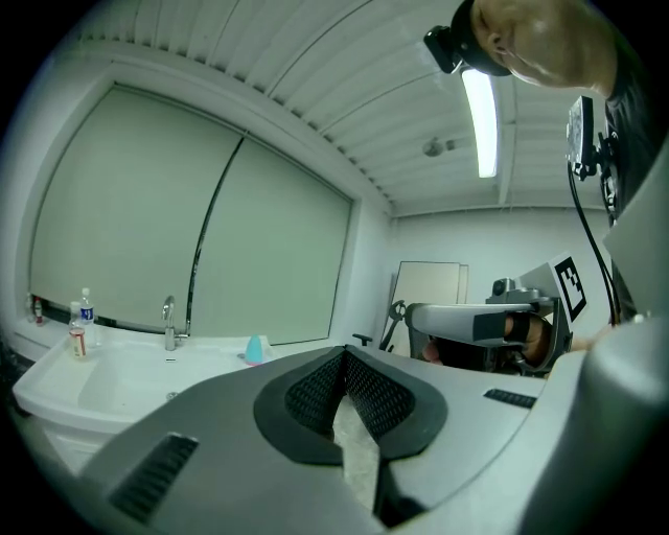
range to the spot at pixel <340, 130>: 5.0 feet
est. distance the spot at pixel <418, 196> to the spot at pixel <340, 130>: 5.7 feet
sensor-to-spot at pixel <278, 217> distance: 5.5 feet
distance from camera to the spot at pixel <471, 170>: 4.9 feet
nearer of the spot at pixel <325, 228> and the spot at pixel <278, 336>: The spot at pixel <278, 336>
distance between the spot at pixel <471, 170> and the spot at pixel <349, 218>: 6.3 feet
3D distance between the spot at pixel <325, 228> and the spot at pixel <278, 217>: 2.3 feet
